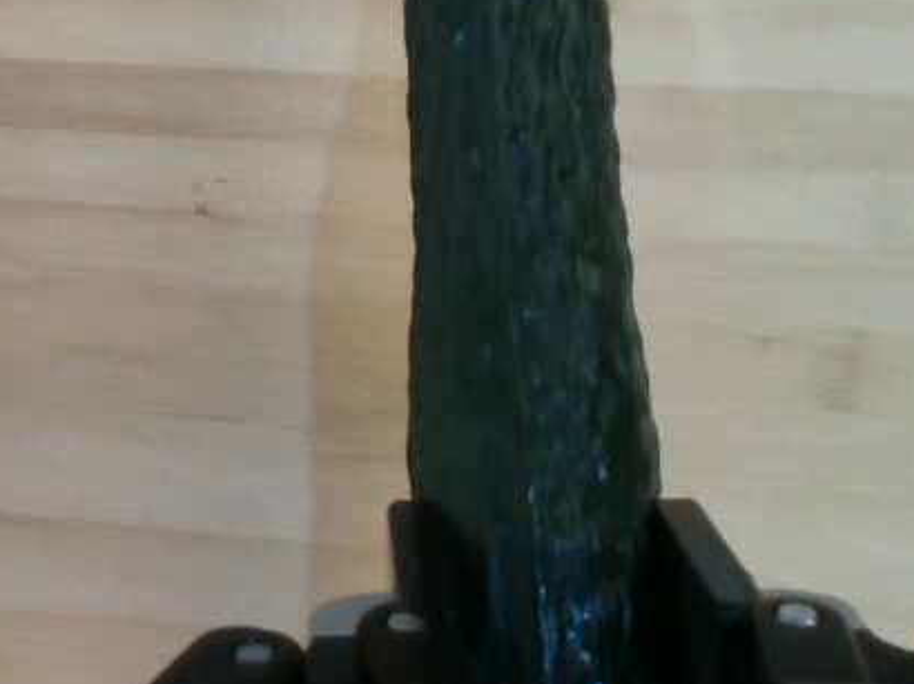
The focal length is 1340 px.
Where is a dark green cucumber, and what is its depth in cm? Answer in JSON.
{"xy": [529, 426], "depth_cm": 16.8}
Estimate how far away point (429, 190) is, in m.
0.19
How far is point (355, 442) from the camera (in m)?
0.36
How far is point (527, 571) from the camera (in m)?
0.16
